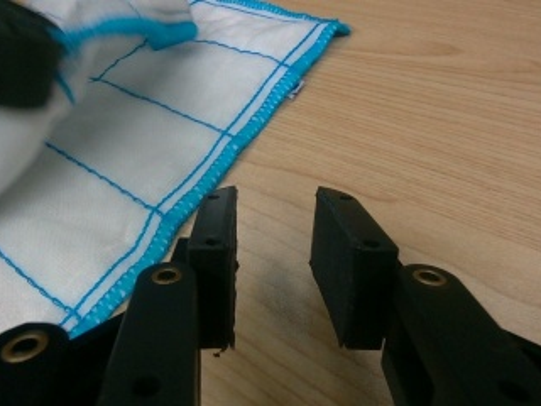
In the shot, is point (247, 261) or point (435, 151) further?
point (435, 151)

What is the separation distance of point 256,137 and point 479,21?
13.2 cm

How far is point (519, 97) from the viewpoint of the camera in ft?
0.53

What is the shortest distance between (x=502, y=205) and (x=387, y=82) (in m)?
0.07

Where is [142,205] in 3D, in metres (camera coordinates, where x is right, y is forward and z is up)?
(-0.050, 0.141, -0.001)

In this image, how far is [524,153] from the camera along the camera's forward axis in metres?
0.15

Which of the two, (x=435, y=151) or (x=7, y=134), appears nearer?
(x=7, y=134)

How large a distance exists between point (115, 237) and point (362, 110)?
11.5 centimetres

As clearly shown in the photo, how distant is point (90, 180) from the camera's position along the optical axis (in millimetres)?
149

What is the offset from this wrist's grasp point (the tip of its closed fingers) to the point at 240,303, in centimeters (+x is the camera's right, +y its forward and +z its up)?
(-0.9, 0.7, -2.6)

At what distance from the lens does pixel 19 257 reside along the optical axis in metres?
0.13

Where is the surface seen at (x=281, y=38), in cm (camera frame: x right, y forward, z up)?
(0.5, 18.6, 8.3)

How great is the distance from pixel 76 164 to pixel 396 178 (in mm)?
133

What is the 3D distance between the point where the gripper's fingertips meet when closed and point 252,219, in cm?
2.4

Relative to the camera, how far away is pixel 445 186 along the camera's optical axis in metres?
0.14

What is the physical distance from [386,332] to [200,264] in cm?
4.0

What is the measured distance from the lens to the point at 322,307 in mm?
118

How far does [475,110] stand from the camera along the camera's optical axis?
0.16m

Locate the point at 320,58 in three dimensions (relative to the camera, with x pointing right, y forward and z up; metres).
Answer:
(0.024, 0.184, 0.072)

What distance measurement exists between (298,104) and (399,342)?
12.0 centimetres

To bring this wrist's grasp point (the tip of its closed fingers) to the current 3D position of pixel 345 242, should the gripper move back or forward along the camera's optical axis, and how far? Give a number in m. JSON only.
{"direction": "back", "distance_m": 0.036}

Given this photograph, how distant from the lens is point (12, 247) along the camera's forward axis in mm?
133

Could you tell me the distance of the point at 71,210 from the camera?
0.14 metres

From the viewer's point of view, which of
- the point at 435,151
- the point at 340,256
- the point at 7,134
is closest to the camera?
the point at 340,256

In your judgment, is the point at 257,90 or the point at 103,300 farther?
the point at 257,90

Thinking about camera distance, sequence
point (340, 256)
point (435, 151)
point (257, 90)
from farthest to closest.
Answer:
point (257, 90)
point (435, 151)
point (340, 256)

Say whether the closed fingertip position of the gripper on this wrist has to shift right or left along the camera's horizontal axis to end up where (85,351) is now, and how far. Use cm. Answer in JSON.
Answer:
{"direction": "left", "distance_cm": 3.2}
